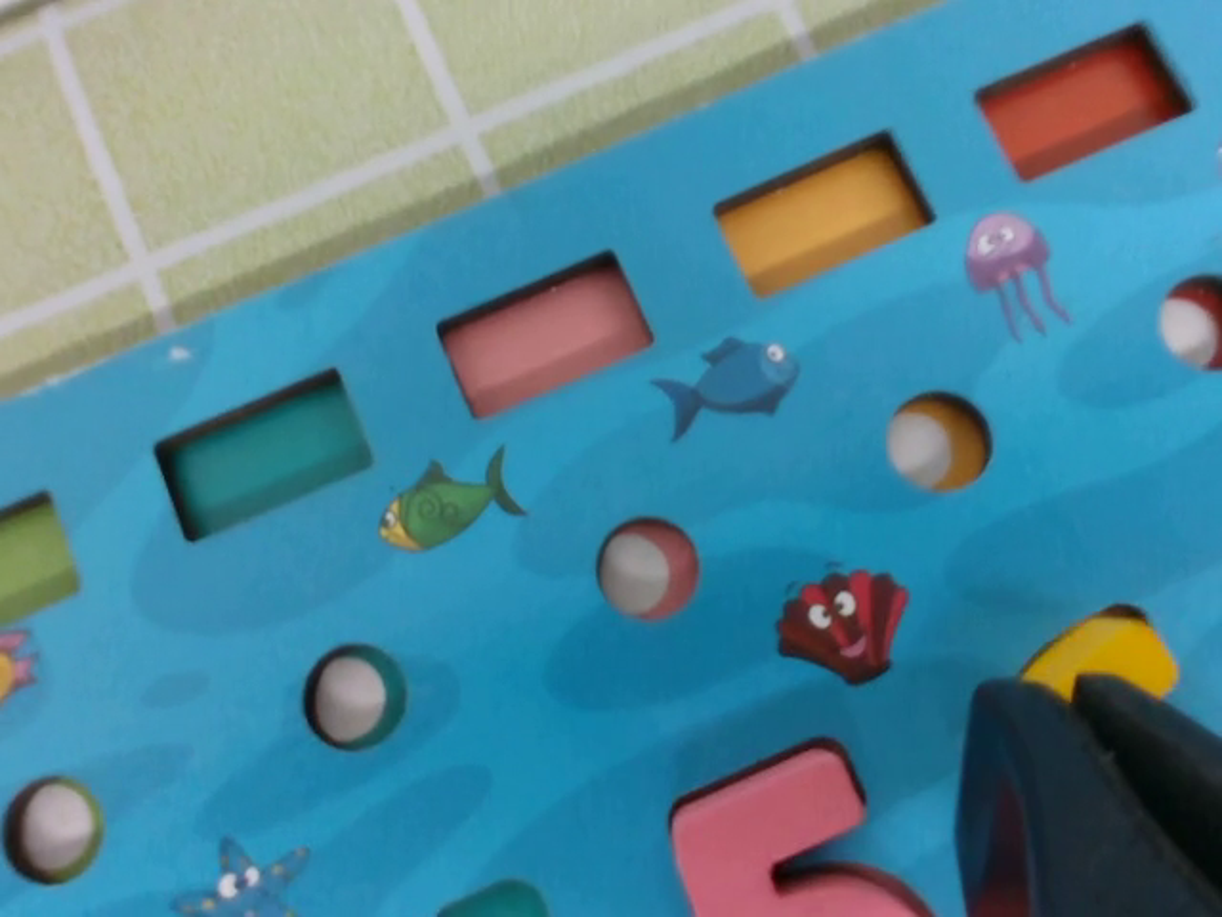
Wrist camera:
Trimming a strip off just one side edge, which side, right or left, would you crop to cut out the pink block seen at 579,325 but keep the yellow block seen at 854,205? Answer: left
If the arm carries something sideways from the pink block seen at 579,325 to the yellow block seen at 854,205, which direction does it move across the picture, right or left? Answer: right
